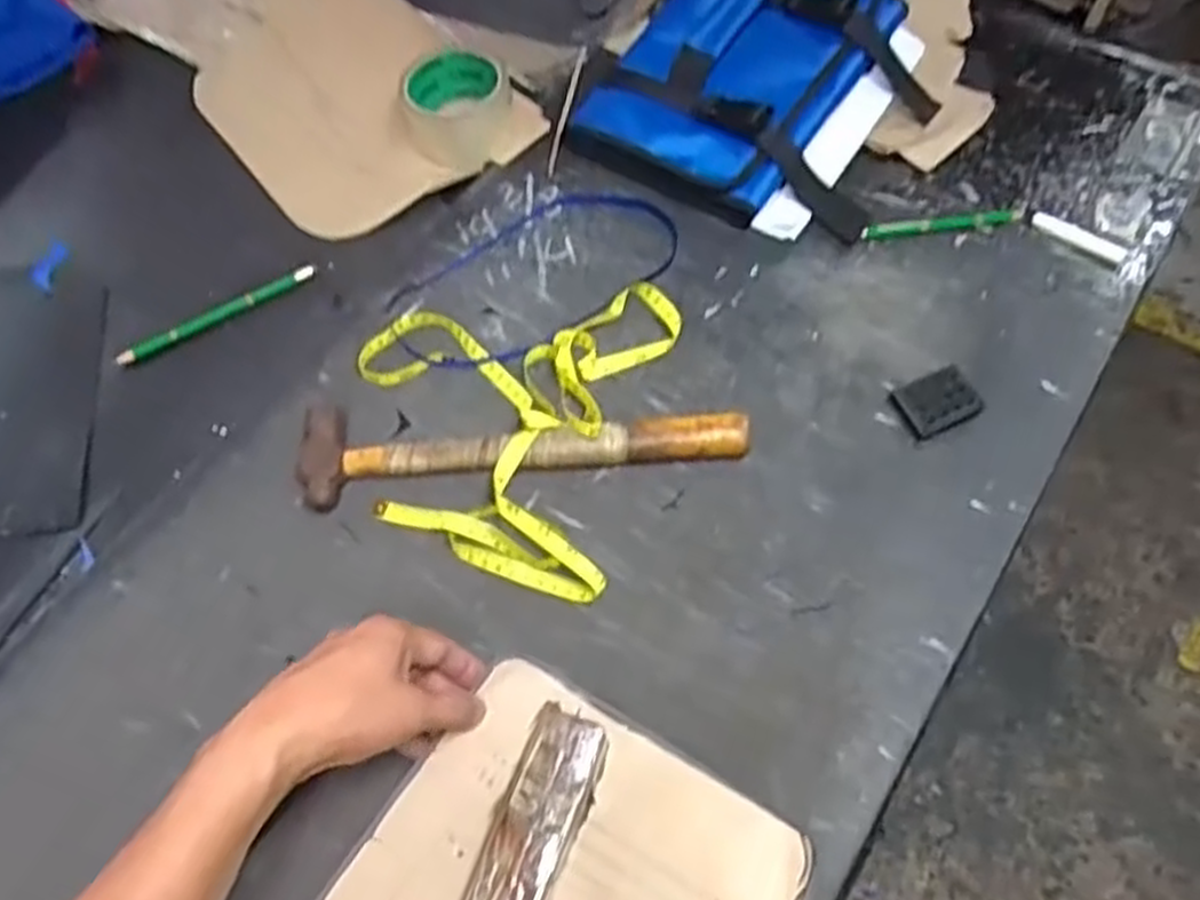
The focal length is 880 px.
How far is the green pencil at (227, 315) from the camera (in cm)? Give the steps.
Opposite edges: (115, 364), (316, 269)
Physical span parallel to the image plane ≈ 17.2 cm
Span in the image = sqrt((316 - 115)^2 + (364 - 269)^2) = 222 px
Depth = focal length * physical span / span in the image = 880 * 17.2 / 222 = 68.2 cm
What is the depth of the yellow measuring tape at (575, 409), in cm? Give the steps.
Opposite edges: (359, 350), (673, 348)
Physical span parallel to the image plane ≈ 22.1 cm
Span in the image = sqrt((673 - 359)^2 + (350 - 348)^2) = 314 px
Depth = focal length * physical span / span in the image = 880 * 22.1 / 314 = 61.9 cm
